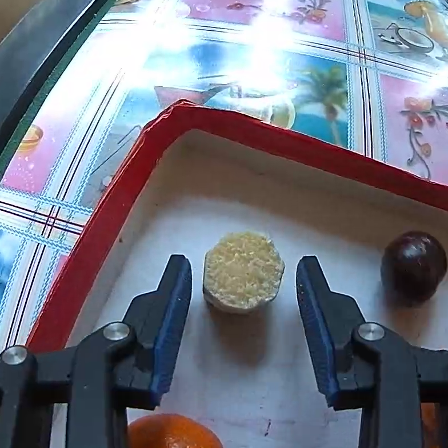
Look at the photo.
Query: open gripper how much for the pale chunk?
Result: Roughly 2.5 cm.
